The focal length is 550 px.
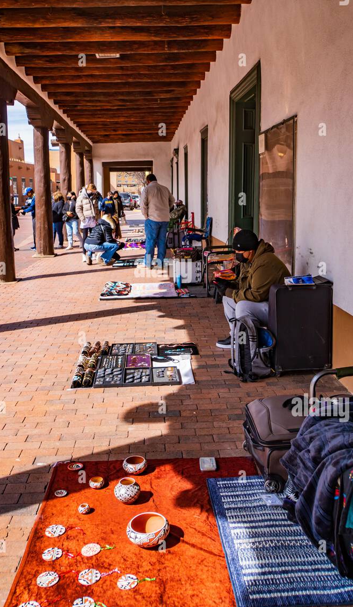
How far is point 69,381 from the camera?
502cm

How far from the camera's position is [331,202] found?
4.64 metres

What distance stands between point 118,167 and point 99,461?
2753 cm

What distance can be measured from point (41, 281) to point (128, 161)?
16785 millimetres

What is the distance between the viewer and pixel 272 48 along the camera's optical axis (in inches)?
249

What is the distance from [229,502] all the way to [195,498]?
0.19 metres

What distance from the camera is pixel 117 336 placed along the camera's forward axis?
21.3 ft

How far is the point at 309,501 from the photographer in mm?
2501

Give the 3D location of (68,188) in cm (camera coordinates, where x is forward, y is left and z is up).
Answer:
(1728, 344, 363)

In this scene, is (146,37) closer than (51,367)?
No

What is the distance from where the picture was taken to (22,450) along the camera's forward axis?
3.68 meters

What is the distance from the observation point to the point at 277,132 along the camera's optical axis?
20.5 ft

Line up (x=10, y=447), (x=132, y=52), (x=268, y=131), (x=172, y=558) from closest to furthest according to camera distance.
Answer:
(x=172, y=558) → (x=10, y=447) → (x=268, y=131) → (x=132, y=52)

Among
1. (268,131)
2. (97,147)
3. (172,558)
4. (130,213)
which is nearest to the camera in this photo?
(172,558)

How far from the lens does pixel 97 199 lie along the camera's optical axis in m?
12.6

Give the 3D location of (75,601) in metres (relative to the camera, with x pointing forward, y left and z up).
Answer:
(2.31, 0.42, -1.25)

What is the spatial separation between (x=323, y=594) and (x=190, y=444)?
149 centimetres

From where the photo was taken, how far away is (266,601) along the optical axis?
7.61 ft

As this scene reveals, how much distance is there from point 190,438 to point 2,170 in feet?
24.1

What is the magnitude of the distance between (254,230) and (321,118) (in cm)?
315

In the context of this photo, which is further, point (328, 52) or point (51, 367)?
point (51, 367)

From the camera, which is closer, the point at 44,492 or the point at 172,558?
the point at 172,558

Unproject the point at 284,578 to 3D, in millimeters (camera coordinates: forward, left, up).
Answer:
(2453, -474, -1210)
